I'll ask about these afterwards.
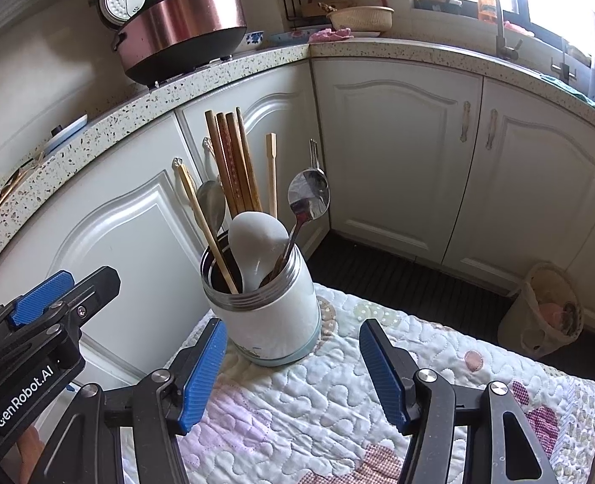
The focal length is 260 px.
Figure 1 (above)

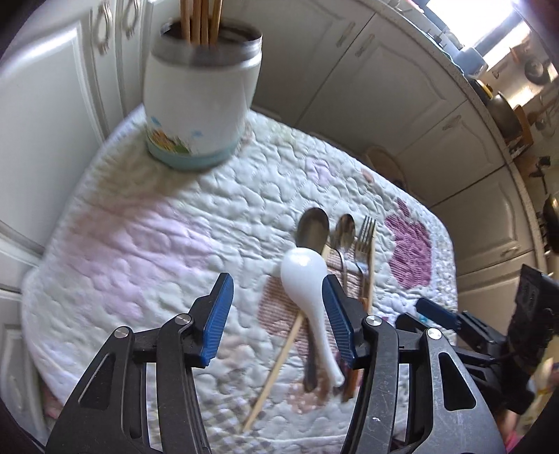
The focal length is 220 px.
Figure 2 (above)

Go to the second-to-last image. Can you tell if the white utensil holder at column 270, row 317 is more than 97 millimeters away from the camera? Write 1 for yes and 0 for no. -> 1
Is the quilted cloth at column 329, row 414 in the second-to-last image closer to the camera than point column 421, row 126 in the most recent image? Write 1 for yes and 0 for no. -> 1
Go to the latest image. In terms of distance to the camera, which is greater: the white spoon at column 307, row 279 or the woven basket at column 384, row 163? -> woven basket
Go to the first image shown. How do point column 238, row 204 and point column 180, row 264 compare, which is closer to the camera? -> point column 238, row 204
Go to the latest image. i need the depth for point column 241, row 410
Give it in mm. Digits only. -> 133
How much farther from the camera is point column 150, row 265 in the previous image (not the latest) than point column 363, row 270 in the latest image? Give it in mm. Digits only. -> 170
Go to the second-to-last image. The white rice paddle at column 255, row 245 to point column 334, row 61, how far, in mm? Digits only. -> 616
